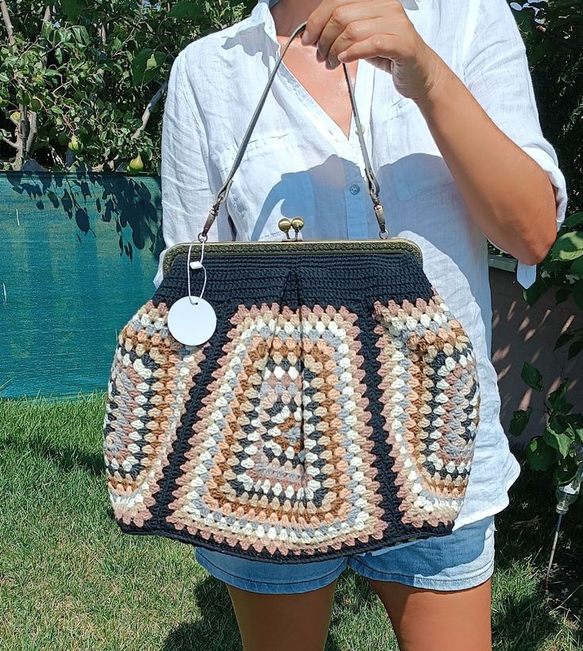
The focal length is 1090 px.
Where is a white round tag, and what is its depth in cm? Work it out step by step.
Pixel: (192, 321)
Edge pixels: (176, 301), (207, 340)
Size in pixels = √((207 − 176)² + (340 − 301)²) = 50 px
Physical size ≈ 5.5 cm
Distance = focal length × physical size ÷ size in pixels = 1090 × 5.5 ÷ 50 = 119.9 cm
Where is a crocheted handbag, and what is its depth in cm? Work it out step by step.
Pixel: (293, 396)
Edge pixels: (103, 440), (472, 352)
Size in pixels = √((472 − 103)² + (440 − 352)²) = 379 px
Physical size ≈ 41.6 cm
Distance = focal length × physical size ÷ size in pixels = 1090 × 41.6 ÷ 379 = 119.6 cm
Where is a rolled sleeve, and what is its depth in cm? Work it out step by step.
Pixel: (182, 168)
Edge pixels: (159, 284), (181, 52)
Size in pixels = √((181 − 159)² + (284 − 52)²) = 233 px
Physical size ≈ 30.6 cm
Distance = focal length × physical size ÷ size in pixels = 1090 × 30.6 ÷ 233 = 143.2 cm
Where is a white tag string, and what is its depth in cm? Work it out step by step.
Pixel: (196, 267)
Edge pixels: (193, 242), (194, 304)
Size in pixels = √((194 − 193)² + (304 − 242)²) = 62 px
Physical size ≈ 6.9 cm
Distance = focal length × physical size ÷ size in pixels = 1090 × 6.9 ÷ 62 = 121.3 cm
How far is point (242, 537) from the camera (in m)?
1.207
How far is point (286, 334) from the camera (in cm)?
118.5
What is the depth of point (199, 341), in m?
1.193
